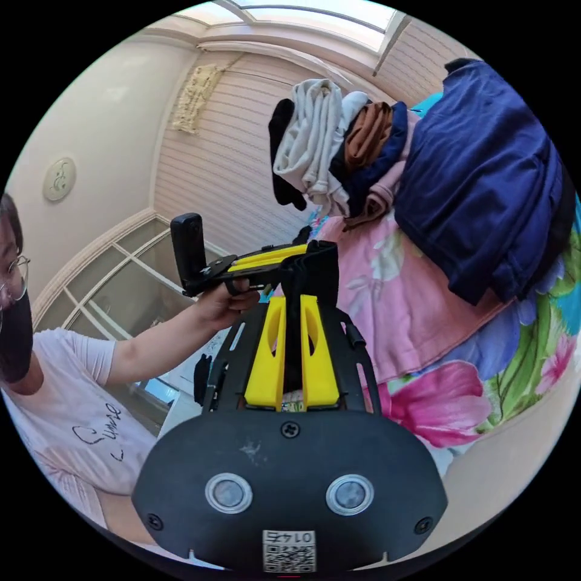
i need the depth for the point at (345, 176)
About 31.3 centimetres.
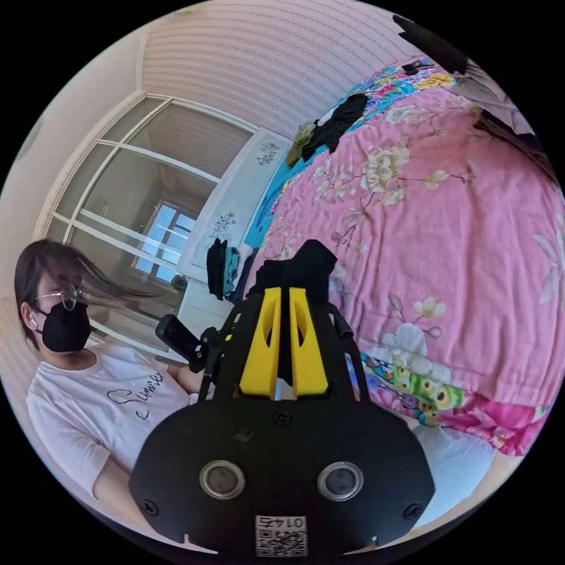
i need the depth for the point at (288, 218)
About 73.3 centimetres.
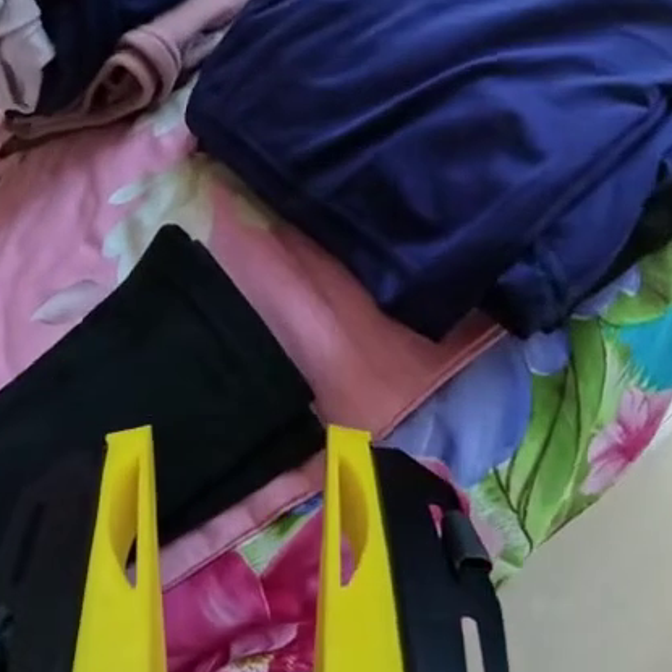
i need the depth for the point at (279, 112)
About 22.7 centimetres.
